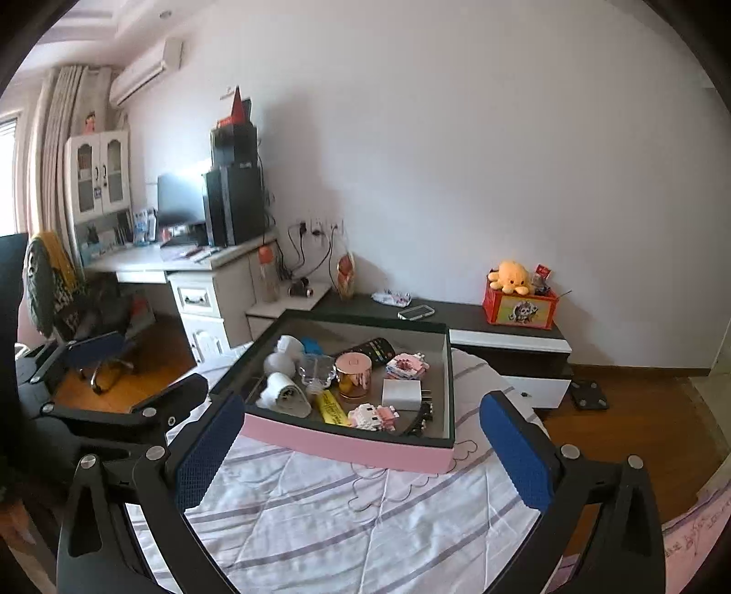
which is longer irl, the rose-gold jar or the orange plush the orange plush
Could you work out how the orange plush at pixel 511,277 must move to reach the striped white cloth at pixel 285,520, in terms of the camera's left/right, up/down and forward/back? left by 707 mm, down by 344 mm, back by 852 mm
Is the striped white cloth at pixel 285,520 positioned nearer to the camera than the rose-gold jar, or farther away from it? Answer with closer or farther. closer
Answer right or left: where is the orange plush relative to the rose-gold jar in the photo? right
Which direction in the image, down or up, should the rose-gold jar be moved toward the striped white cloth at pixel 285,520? down
